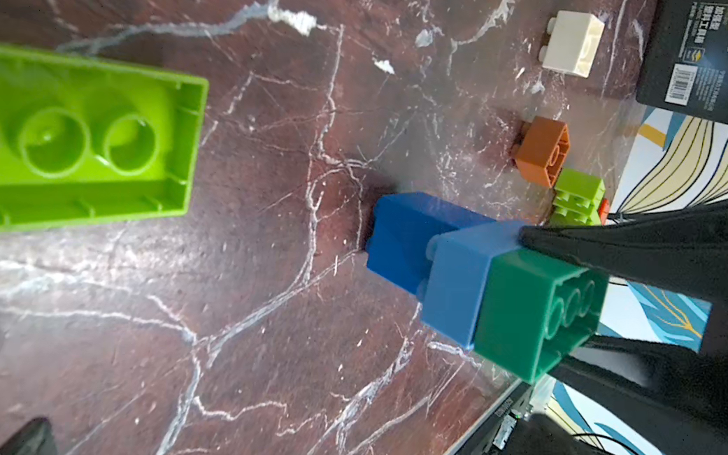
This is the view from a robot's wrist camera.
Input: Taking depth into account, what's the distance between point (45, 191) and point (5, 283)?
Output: 2.5 centimetres
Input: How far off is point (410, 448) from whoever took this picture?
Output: 37.5 centimetres
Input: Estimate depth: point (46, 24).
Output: 8.2 centimetres
